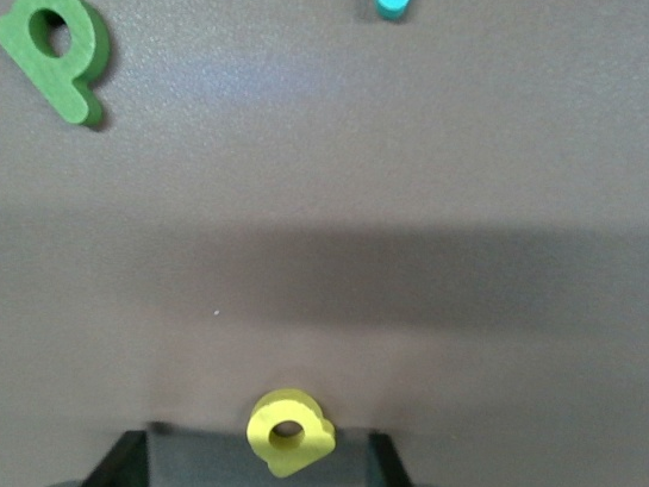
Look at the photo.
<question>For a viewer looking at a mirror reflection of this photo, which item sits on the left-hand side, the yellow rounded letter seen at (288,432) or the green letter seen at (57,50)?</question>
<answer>the yellow rounded letter</answer>
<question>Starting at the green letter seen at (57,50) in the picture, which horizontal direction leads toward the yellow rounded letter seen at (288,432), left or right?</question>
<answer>right</answer>
